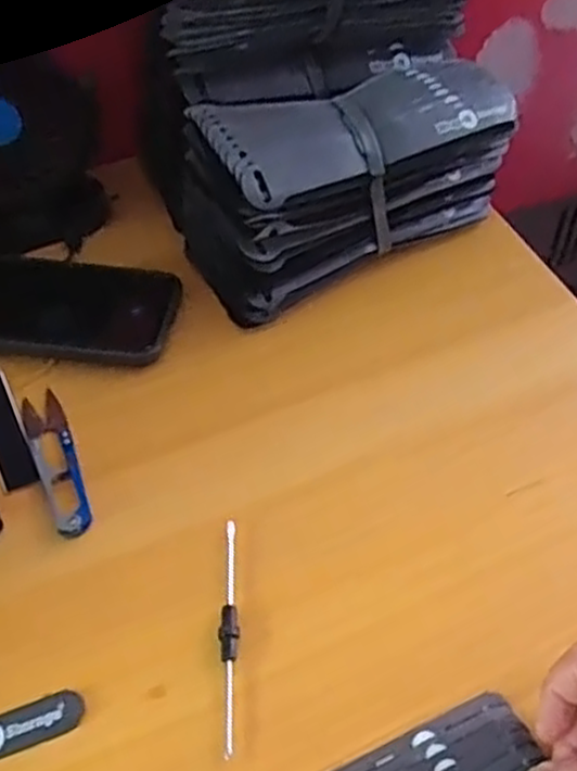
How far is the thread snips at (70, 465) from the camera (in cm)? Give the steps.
Endpoints: (27, 398), (74, 538)
Physical span ≈ 8.2 cm
Span in pixels = sqrt((74 - 27)^2 + (538 - 398)^2) = 148 px
Focal length ≈ 810 px
Distance from the camera = focal length * physical span / span in pixels = 810 * 8.2 / 148 = 44.9 cm
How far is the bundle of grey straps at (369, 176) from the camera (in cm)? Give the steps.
Endpoints: (181, 196), (517, 126)
Physical span ≈ 22.7 cm
Span in pixels = sqrt((517 - 181)^2 + (196 - 126)^2) = 343 px
Distance from the camera = focal length * physical span / span in pixels = 810 * 22.7 / 343 = 53.6 cm
